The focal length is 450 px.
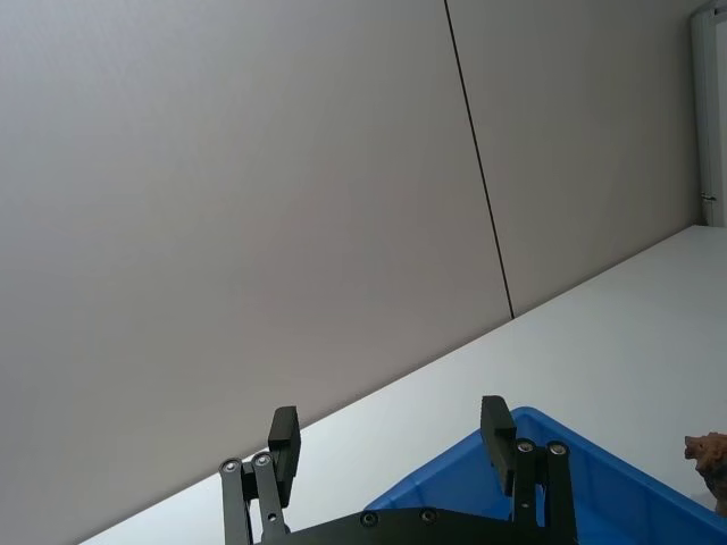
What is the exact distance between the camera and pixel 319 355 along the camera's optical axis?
577mm

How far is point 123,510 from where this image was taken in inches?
20.21

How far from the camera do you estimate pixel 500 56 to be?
23.44 inches

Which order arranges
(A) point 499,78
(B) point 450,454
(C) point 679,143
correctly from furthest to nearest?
(C) point 679,143 > (A) point 499,78 > (B) point 450,454

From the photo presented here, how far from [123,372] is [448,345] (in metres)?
0.42

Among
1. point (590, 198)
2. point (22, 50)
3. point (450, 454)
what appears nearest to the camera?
point (450, 454)

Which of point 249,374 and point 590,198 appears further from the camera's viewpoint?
point 590,198

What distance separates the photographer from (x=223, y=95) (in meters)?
0.48

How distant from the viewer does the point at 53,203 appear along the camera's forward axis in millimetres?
438

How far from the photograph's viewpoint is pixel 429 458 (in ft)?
1.54

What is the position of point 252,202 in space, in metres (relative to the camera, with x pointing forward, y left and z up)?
(0.511, 0.129, 0.072)

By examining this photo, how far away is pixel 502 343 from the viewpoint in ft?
2.04

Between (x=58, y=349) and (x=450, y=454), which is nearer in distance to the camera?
(x=450, y=454)

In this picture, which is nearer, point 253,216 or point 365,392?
point 253,216

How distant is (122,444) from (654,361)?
0.61 metres

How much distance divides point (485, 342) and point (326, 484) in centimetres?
29.5

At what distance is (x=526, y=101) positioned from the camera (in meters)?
0.62

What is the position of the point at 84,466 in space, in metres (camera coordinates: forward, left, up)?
(0.490, 0.311, -0.222)

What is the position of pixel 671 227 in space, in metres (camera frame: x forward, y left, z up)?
(0.778, -0.537, 0.067)

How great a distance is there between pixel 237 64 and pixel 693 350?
59.9cm

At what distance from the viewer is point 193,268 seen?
49.9cm

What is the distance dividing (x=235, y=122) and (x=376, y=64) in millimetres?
184

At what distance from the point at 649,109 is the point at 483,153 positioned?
1.043 ft
